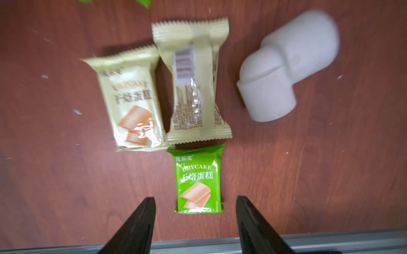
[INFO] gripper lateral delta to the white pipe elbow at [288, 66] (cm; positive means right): +5.6
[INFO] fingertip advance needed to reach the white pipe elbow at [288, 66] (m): 0.033
